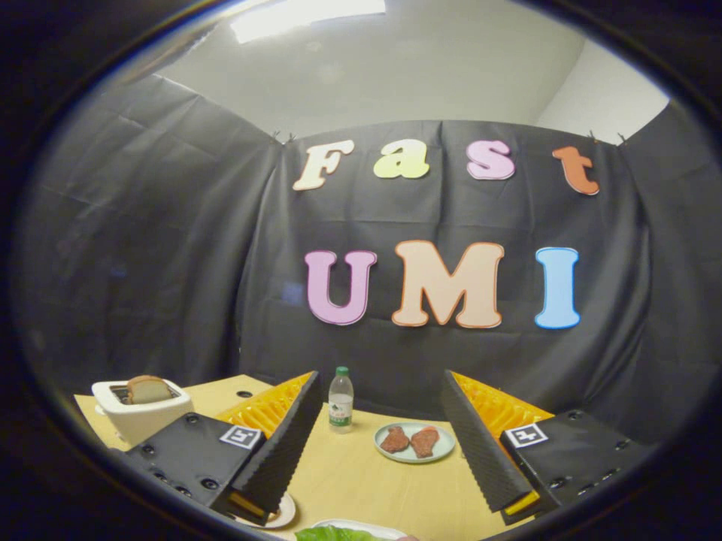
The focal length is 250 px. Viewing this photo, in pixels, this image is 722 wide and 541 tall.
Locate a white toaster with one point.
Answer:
(141, 409)

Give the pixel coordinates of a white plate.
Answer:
(284,514)

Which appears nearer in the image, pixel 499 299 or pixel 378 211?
pixel 499 299

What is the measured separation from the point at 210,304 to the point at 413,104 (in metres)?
1.99

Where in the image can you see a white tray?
[382, 530]

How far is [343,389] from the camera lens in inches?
20.85

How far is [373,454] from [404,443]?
83 mm

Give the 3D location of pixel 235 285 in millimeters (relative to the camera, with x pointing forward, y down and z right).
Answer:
(969, 66, -545)

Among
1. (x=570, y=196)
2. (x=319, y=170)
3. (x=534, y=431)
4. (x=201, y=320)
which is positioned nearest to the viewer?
(x=534, y=431)

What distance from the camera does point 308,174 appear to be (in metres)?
1.02

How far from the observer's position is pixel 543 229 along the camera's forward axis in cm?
63.5

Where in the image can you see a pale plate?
(412, 457)

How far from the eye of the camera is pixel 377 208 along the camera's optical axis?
851mm

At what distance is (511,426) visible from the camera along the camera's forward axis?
0.213ft

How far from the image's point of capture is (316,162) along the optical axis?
1.02 meters

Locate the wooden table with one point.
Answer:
(361, 481)

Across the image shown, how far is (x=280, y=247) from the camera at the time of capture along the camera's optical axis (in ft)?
3.23

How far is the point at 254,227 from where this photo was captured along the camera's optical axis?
1.03 metres

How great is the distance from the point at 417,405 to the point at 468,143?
3.698ft

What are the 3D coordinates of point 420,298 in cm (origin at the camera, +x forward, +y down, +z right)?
(73.6, 9.9, 18.3)

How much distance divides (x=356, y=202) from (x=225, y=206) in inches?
22.93

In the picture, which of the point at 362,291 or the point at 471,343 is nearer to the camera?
the point at 471,343

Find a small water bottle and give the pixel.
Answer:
[340, 401]
